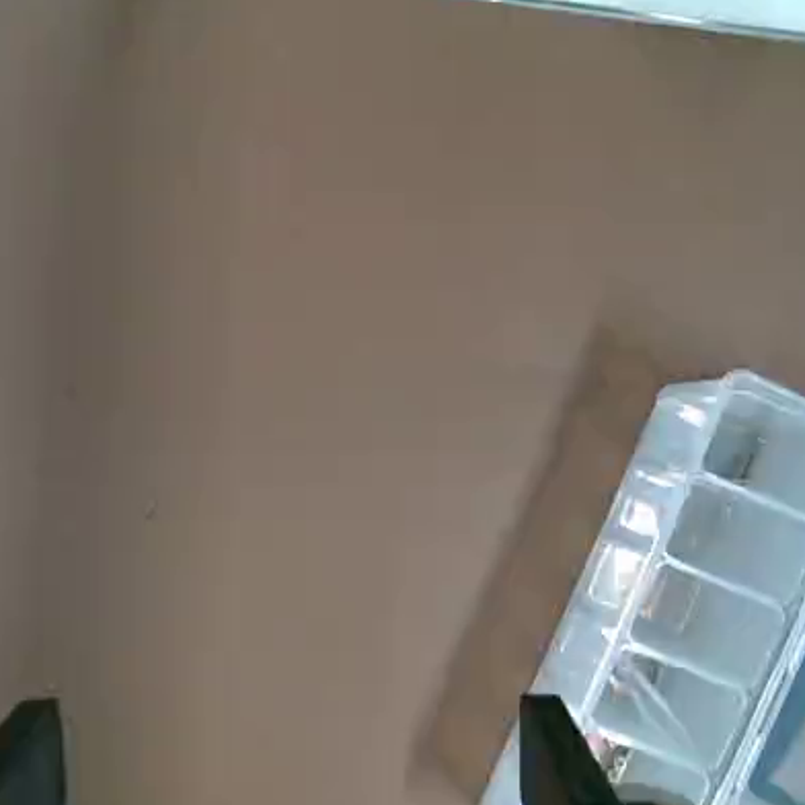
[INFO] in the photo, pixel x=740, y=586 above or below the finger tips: above
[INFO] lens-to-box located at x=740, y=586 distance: 19.9 inches
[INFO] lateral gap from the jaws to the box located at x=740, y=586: 10.3 inches to the right
